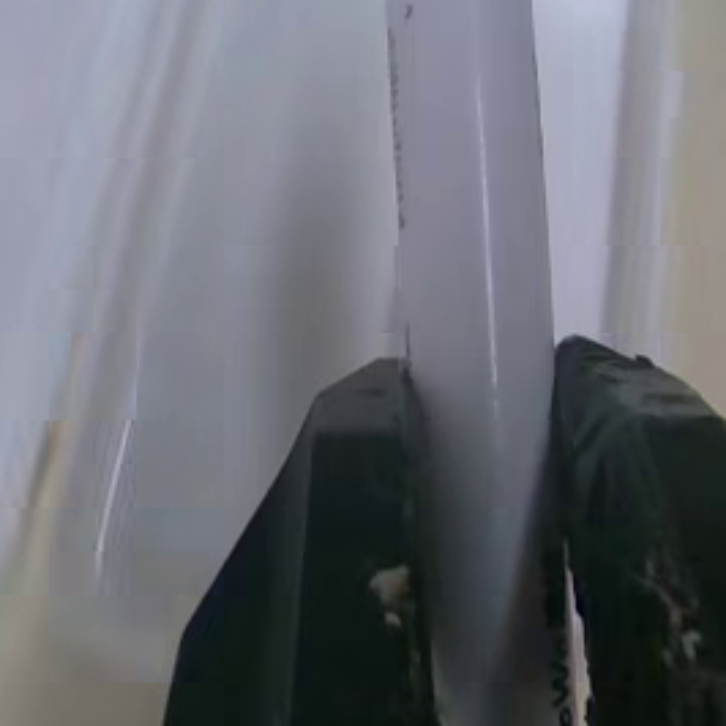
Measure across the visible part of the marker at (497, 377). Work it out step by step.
Physical size ≈ 1.2 cm
Edges: (412, 382), (551, 374)
Size in the image = √((551 − 412)² + (382 − 374)²) = 139 px
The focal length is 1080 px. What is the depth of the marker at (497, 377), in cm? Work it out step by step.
Depth = focal length × physical size / size in the image = 1080 × 1.2 / 139 = 9.3 cm
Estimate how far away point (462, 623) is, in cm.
8.5
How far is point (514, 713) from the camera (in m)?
0.08
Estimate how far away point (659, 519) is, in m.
0.07
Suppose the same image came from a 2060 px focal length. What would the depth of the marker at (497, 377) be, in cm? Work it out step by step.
Depth = focal length × physical size / size in the image = 2060 × 1.2 / 139 = 17.8 cm
